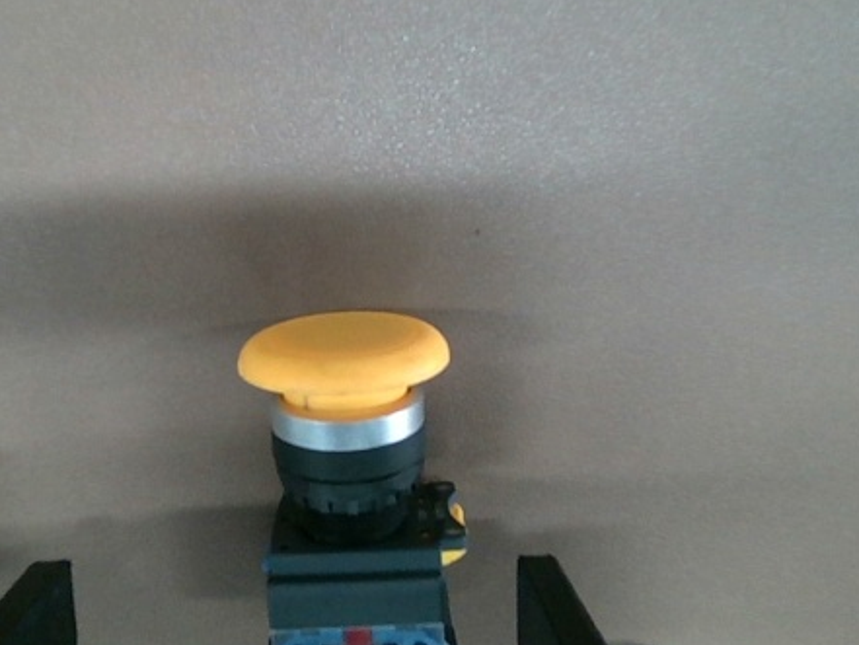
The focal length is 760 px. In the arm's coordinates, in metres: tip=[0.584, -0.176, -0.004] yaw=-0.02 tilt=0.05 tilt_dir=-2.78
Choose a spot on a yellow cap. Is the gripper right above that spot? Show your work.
Yellow cap: at (347, 361)
Where the gripper would land: (295, 571)
Offset right in the picture ≈ 0.012 m
Offset up in the picture ≈ 0.051 m
Picture right, in the arm's axes = (cos(yaw), sin(yaw)) = (cos(-0.02), sin(-0.02)) = (1.000, -0.020)
Picture up, in the arm's axes = (-sin(yaw), cos(yaw)) = (0.020, 1.000)
Move = offset right × picture right + offset up × picture up = 0.012 × (1.000, -0.020) + 0.051 × (0.020, 1.000) = (0.013, 0.051) m
Target = tip + move = (0.584, -0.176) + (0.013, 0.051) = (0.597, -0.125) m
Length of the move = √(0.013² + 0.051²) = 0.053 m
Lined up (within 0.02 m)? 0.053 ≥ 0.02, so no
